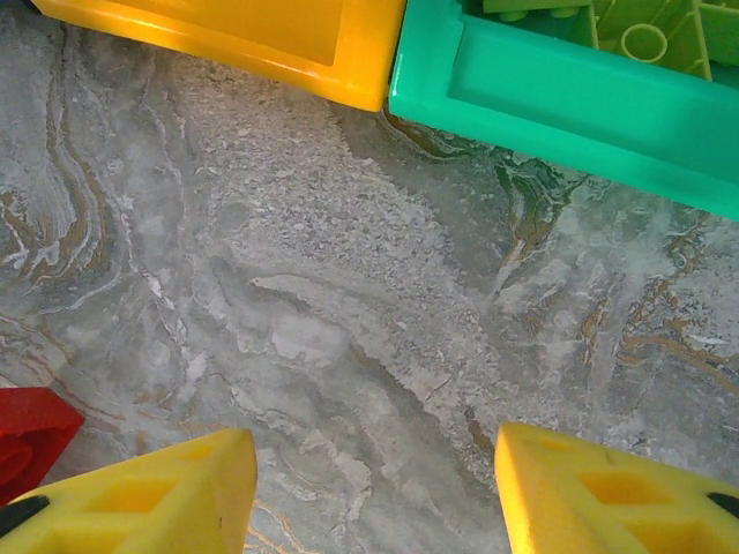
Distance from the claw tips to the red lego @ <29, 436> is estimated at 10 centimeters.
